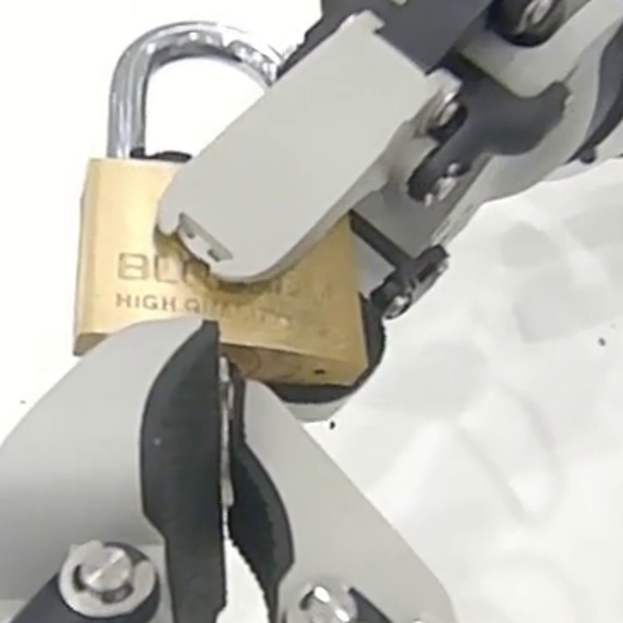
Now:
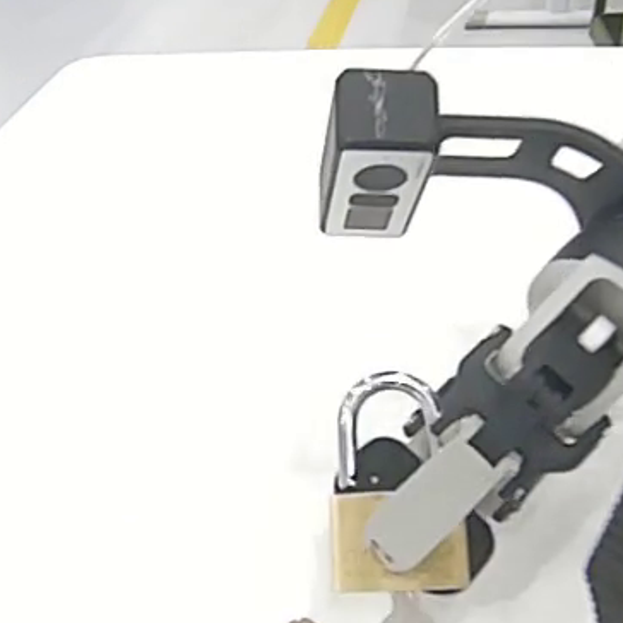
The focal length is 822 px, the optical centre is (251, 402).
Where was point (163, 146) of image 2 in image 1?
out of view
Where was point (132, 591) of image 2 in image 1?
out of view
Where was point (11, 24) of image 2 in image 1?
out of view
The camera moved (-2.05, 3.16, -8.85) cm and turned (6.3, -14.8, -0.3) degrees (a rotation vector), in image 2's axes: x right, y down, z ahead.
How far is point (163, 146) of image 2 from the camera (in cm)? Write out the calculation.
Match in image 1: out of view, so can't triangulate
Estimated depth ≈ 62.2 cm
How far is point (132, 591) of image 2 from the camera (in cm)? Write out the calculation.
Match in image 1: out of view, so can't triangulate
Estimated depth ≈ 33.2 cm
